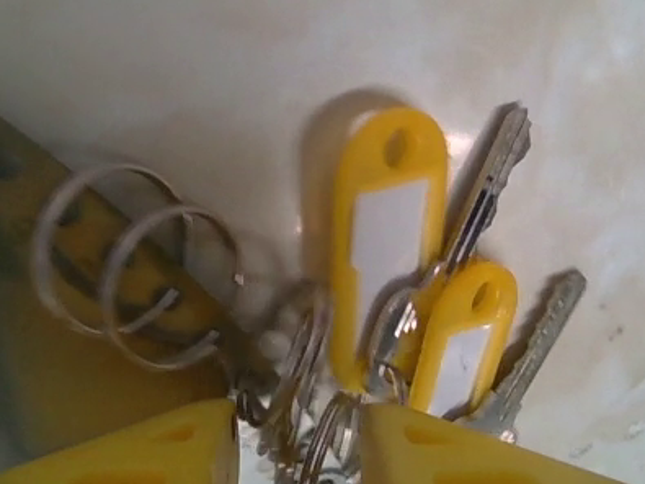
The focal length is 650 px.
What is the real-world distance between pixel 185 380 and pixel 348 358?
26mm

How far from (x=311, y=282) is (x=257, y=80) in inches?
1.32

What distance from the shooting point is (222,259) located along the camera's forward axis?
0.096 m

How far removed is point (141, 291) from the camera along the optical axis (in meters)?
0.089

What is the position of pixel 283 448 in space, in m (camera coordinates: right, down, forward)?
(-0.007, 0.035, 0.111)

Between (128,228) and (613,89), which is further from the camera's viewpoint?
(613,89)

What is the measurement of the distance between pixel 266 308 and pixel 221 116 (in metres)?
0.032

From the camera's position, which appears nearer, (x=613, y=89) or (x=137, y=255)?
(x=137, y=255)

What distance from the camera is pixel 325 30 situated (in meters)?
0.089

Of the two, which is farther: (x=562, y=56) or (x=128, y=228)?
(x=562, y=56)

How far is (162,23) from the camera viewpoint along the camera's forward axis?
0.264 feet

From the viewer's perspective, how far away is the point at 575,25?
10.5 centimetres

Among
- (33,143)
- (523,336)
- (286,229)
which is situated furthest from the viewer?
(523,336)

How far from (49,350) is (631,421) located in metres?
0.128

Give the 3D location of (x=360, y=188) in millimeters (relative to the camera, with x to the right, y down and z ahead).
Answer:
(6, -8, 96)

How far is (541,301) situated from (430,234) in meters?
0.034

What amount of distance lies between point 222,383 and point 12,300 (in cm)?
3.4

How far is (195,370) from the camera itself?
98mm

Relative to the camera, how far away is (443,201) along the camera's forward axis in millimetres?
105

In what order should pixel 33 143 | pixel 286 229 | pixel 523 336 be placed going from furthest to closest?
pixel 523 336
pixel 286 229
pixel 33 143

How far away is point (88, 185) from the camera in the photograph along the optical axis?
83mm

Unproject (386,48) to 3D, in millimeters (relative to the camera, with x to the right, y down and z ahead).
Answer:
(9, -29, 94)

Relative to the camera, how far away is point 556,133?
112 millimetres
